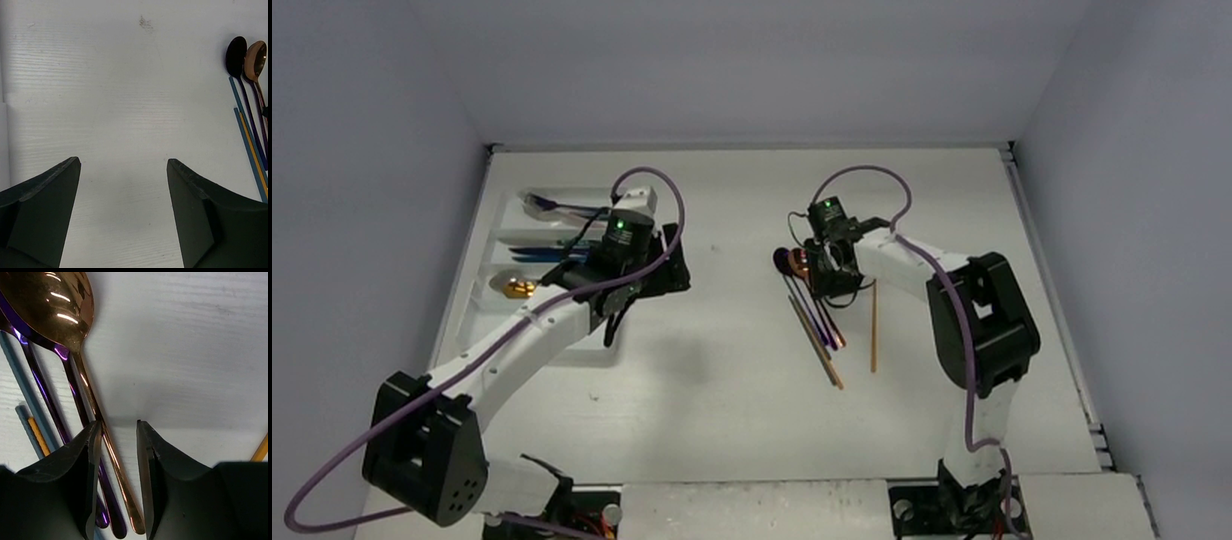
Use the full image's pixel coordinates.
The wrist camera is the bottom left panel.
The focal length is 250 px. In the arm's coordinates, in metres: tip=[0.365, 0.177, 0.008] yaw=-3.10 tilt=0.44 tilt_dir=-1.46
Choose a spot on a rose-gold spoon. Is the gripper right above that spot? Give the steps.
Rose-gold spoon: pixel (42, 296)
Spot straight below the gripper: (118, 423)
Error right in the image ≈ -0.033 m
Error up in the image ≈ 0.074 m
Image right, in the arm's axes = (cos(yaw), sin(yaw)) = (cos(-3.10), sin(-3.10)) = (-0.999, -0.042)
Image up, in the arm's axes = (-sin(yaw), cos(yaw)) = (0.042, -0.999)
Move = error right × image right + error up × image up = -0.033 × (-0.999, -0.042) + 0.074 × (0.042, -0.999) = (0.036, -0.073) m
Goal = tip + move = (0.365, 0.177) + (0.036, -0.073) = (0.401, 0.104) m
Distance to move = √(0.036² + (-0.073)²) = 0.081 m
Lined up (within 0.02 m)? 0.081 ≥ 0.02, so no
